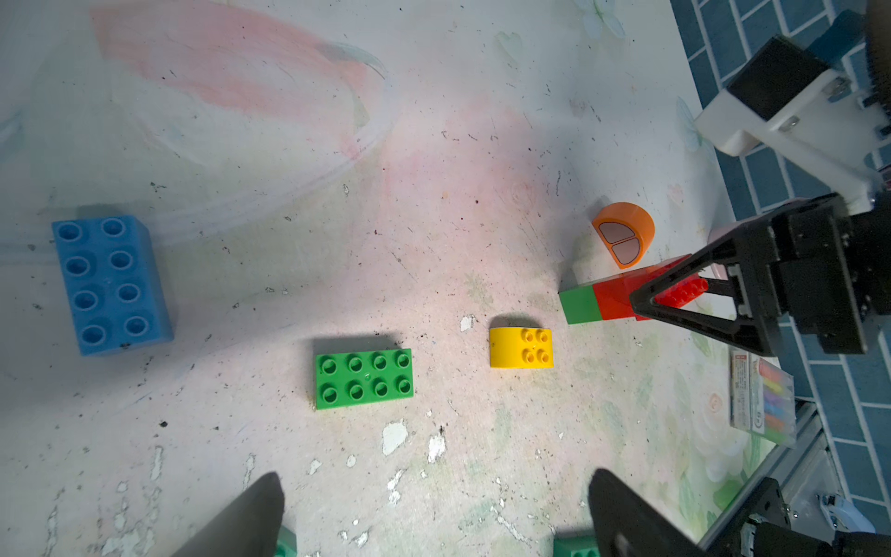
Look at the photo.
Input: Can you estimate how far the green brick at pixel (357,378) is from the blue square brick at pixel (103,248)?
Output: It comes to 14.4cm.
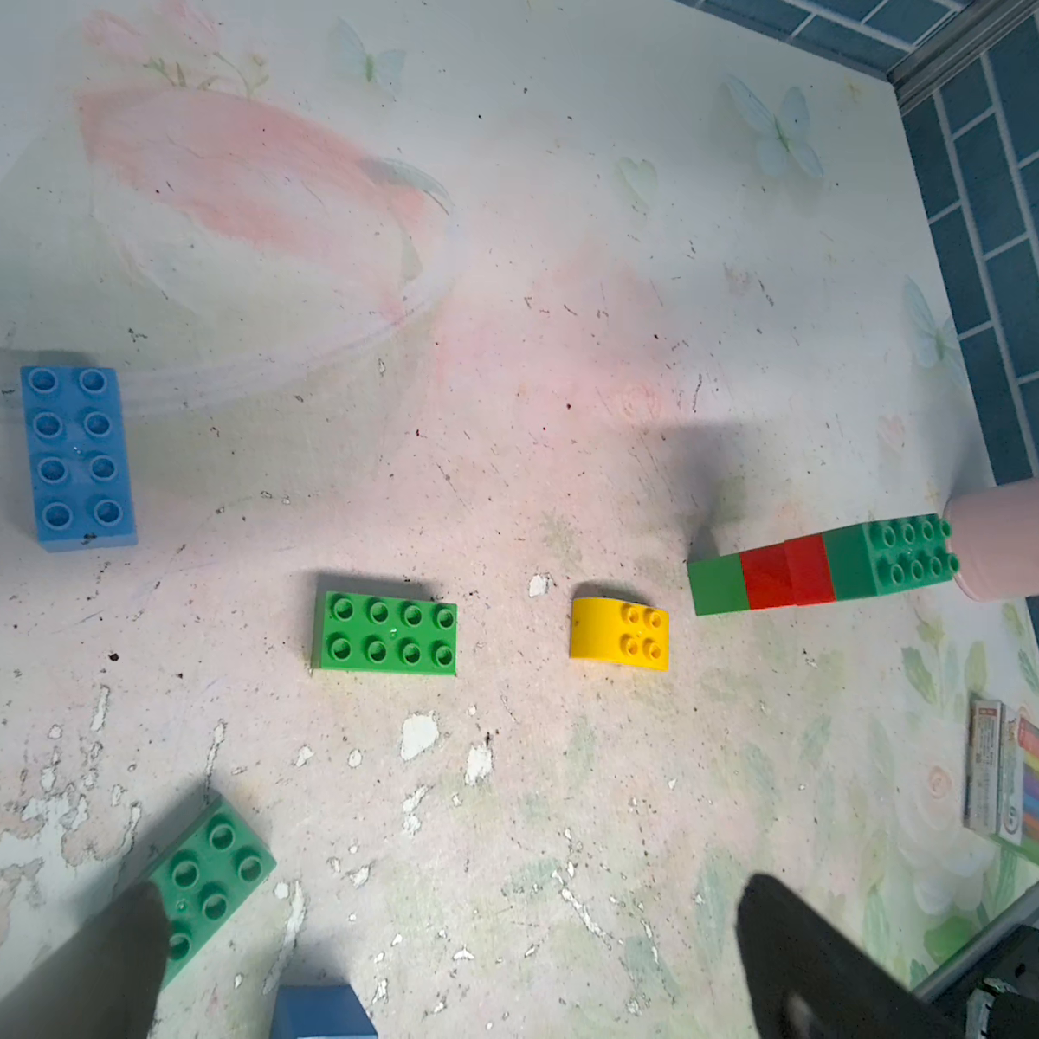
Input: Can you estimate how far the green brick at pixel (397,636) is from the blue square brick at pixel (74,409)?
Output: It comes to 15.2cm.
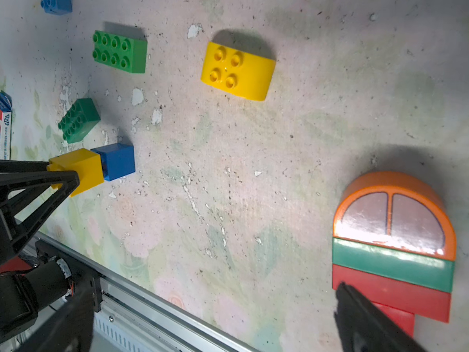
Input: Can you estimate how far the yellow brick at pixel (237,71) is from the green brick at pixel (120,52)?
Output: It comes to 14.2cm.
